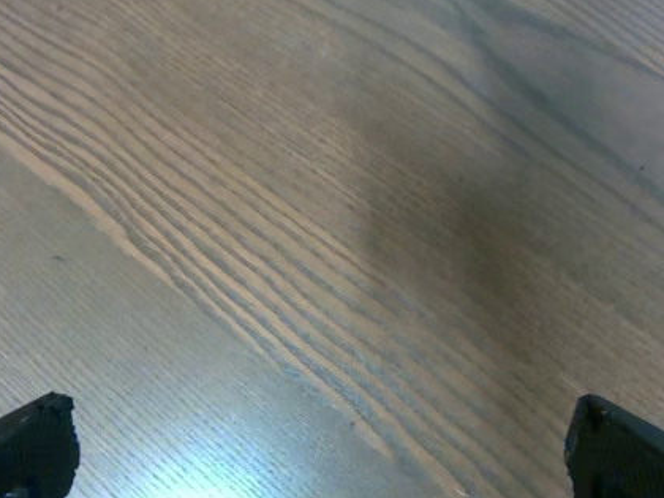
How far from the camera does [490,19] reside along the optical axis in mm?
337

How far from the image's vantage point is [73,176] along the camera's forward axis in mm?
316

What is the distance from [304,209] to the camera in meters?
0.311

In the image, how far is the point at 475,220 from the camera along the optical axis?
12.14 inches

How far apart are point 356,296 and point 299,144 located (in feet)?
0.331

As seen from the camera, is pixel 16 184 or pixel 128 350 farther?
pixel 16 184

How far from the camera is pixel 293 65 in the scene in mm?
331

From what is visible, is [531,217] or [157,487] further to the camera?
[531,217]

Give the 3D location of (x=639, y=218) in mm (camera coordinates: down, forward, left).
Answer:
(-18, 307, -181)

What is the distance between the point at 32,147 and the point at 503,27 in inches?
12.40

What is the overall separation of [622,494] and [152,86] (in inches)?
12.96

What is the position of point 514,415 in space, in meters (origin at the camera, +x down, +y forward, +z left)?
(0.091, 0.284, -0.100)

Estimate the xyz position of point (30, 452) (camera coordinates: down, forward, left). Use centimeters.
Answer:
(3.3, 8.1, 4.9)

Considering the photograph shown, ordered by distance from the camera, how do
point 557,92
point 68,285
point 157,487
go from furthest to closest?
point 557,92 → point 68,285 → point 157,487

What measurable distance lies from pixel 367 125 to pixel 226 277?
5.03 inches

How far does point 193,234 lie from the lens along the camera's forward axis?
308mm

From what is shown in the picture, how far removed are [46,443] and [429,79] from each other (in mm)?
302

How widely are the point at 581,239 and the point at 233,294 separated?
0.206 m

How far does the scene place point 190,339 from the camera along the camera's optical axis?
0.967 feet

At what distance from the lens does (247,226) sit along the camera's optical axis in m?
0.308

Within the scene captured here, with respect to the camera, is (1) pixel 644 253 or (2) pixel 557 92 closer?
(1) pixel 644 253

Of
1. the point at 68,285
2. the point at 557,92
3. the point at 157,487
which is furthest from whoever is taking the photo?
the point at 557,92

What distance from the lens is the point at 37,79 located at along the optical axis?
33.1 cm
